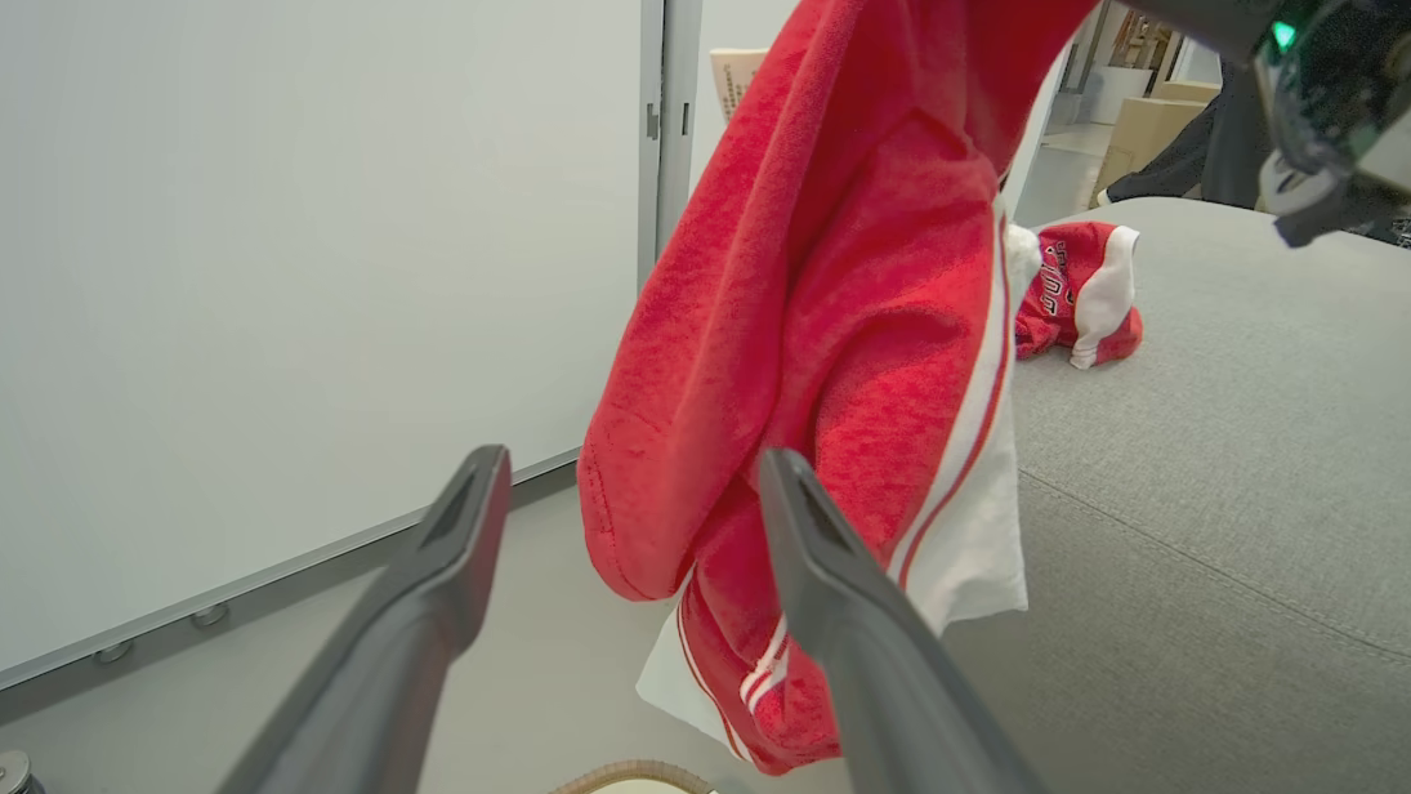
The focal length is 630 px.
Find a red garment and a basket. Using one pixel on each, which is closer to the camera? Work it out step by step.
Red garment: at (818, 329), depth ~ 17.6 cm
Basket: at (642, 786), depth ~ 41.9 cm
Compare the depths: 17.6 < 41.9
Closer to the camera: red garment
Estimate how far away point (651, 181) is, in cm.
75.1
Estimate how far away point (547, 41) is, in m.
0.60
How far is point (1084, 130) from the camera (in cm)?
390.6
